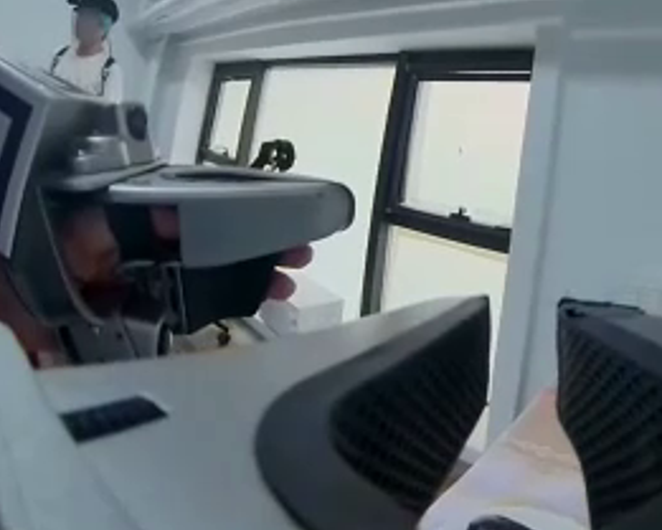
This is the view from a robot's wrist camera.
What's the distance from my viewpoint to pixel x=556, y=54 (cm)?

I'd say 104.1 cm.

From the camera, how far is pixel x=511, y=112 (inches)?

Its depth is about 59.5 in.

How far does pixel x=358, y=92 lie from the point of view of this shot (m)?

It's about 2.291 m away.

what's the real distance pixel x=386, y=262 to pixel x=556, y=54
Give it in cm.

Around 148.6 cm.

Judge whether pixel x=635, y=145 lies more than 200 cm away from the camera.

No.

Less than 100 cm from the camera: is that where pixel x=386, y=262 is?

No.

